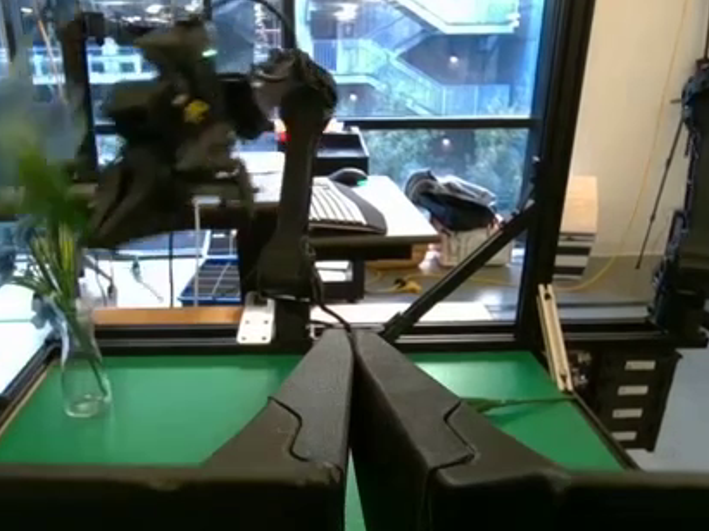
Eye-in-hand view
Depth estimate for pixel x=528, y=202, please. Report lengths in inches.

~31.2 inches

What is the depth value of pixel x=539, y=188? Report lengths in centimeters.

~78.1 centimeters

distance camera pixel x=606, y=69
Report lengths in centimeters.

~327.3 centimeters

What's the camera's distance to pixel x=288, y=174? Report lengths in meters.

~0.784 meters

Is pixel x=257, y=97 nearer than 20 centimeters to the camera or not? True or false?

false

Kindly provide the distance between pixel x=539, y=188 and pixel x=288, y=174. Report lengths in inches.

~13.5 inches

